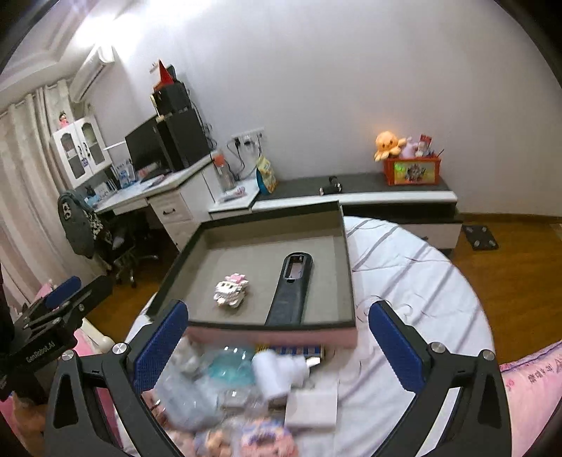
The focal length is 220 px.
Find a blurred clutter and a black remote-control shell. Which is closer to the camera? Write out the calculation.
Blurred clutter: pixel (246, 383), depth ≈ 21.1 cm
Black remote-control shell: pixel (292, 288), depth ≈ 29.0 cm
Compare the depths: 21.1 < 29.0
Closer to the camera: blurred clutter
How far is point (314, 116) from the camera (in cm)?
114.3
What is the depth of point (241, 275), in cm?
32.6
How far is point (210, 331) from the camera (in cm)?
23.4
